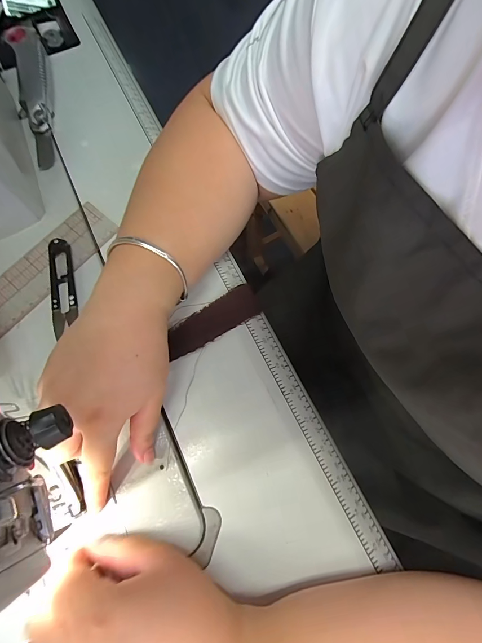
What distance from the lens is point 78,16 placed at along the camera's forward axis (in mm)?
419

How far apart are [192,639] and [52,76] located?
56.3 cm

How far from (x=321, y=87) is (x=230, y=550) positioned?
320 mm

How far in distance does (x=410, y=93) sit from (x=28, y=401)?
343mm

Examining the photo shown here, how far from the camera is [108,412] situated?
209mm

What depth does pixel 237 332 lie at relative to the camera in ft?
0.94

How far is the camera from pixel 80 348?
21.2 cm

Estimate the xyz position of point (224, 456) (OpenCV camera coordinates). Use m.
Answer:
(-0.013, 0.107, 0.254)

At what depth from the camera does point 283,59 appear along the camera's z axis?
23.1 cm

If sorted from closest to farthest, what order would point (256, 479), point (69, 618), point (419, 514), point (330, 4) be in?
point (69, 618)
point (330, 4)
point (256, 479)
point (419, 514)

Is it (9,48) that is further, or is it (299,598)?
(9,48)

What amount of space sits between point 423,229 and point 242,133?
6.46 inches

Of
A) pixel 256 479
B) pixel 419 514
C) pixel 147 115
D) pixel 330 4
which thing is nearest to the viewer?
pixel 330 4

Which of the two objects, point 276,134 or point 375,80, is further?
point 276,134

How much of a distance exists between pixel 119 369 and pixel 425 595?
233mm

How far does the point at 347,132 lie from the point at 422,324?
13.5cm

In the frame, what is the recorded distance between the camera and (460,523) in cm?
33.5

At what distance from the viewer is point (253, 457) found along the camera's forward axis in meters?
0.26

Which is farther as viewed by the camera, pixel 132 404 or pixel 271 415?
pixel 271 415

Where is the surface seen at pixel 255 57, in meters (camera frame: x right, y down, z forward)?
(0.010, -0.193, 0.243)

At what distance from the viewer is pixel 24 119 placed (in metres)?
0.37

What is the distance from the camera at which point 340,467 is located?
0.26 meters

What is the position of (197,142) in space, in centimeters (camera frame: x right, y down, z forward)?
(-3.6, -14.6, 27.0)
